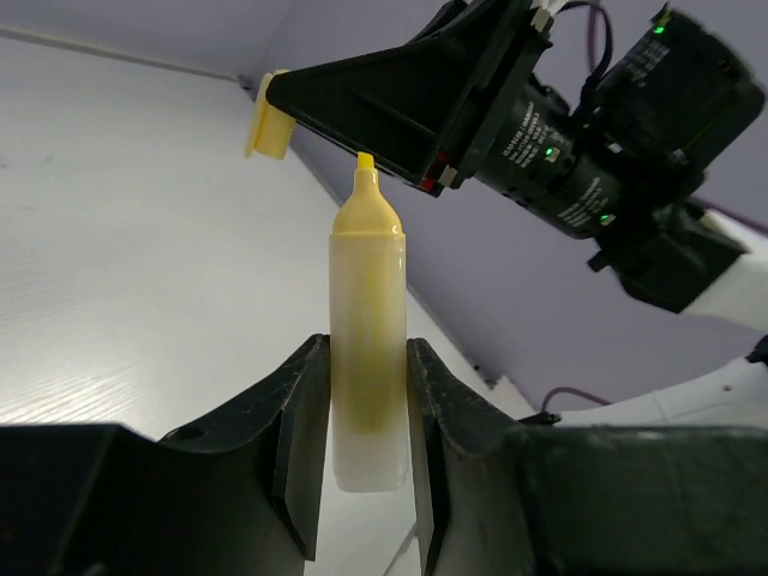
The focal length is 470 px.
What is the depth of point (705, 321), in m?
0.652
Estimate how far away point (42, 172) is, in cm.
44.1
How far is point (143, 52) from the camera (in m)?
0.702
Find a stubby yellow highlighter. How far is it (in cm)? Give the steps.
Position in the image: (366, 246)
Edge pixels: (366, 154), (370, 491)
Apparent size = √((370 - 366)² + (491 - 154)²) = 337 px
True size ≈ 10.5 cm
Depth = focal length · true size / apparent size = 470 · 10.5 / 337 = 14.6 cm
